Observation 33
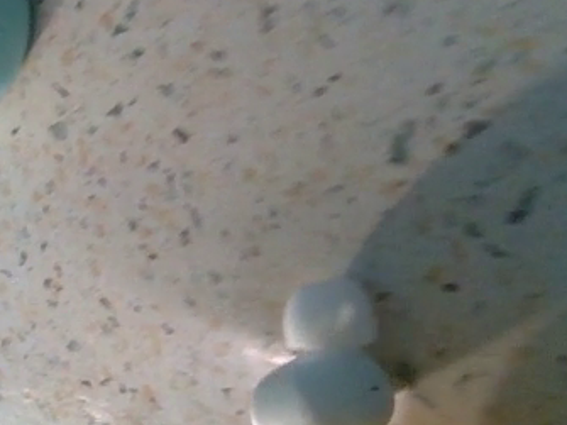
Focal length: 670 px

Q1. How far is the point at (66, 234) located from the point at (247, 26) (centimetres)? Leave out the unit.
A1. 5.5

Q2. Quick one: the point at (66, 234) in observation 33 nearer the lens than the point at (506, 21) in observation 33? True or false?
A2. false

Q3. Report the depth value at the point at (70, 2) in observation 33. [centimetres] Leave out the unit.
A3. 10.8

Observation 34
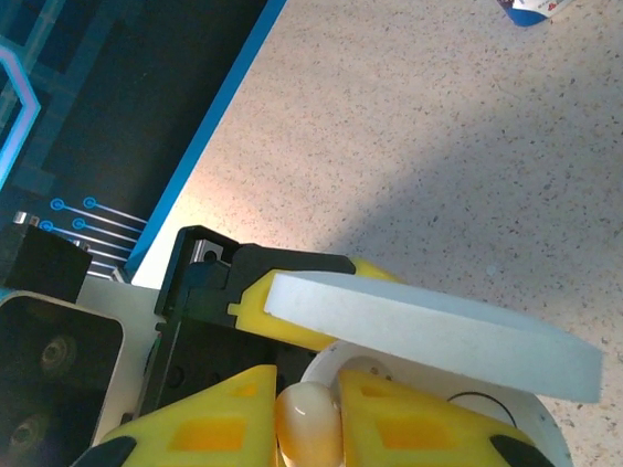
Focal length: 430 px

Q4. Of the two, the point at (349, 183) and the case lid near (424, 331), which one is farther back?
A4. point at (349, 183)

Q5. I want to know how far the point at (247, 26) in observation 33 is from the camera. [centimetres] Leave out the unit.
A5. 9.3

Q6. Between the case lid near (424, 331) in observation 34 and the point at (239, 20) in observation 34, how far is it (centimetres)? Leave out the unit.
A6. 70.2

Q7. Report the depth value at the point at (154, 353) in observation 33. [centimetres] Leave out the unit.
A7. 11.7

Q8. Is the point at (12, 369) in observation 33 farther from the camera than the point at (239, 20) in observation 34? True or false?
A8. false

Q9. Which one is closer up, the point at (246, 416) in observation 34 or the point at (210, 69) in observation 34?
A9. point at (246, 416) in observation 34

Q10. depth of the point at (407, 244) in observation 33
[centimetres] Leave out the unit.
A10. 9.0

